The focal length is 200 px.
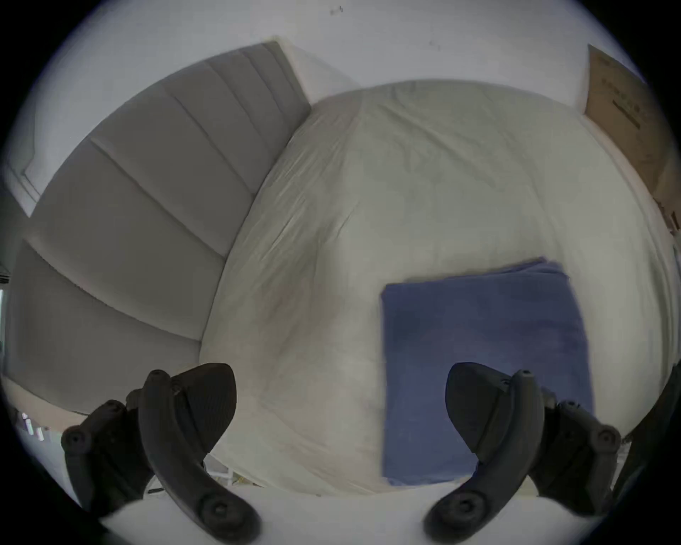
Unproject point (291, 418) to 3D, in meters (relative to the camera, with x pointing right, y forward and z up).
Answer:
(-0.058, 0.191, -0.168)

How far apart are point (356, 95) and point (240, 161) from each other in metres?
0.650

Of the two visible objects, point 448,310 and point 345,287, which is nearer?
point 448,310

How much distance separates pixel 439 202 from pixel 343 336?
8.89 inches

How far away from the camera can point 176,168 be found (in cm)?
22.6

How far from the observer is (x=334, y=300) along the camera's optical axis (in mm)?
239

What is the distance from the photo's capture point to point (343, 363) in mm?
205

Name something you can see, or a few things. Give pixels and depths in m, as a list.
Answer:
- shirt (467,325): 0.162 m

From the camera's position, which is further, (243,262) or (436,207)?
(243,262)

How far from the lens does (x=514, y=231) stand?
201mm

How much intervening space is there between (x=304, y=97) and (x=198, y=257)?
80.8cm

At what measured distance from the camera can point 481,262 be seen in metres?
0.201

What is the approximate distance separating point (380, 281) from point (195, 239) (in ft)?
0.984

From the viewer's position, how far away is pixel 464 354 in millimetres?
152

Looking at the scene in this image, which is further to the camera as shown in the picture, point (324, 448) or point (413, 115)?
point (413, 115)

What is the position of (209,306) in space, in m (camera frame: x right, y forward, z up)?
(-0.230, 0.303, -0.057)

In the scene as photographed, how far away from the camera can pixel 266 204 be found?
0.388m

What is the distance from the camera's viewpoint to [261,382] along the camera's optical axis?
0.727 ft
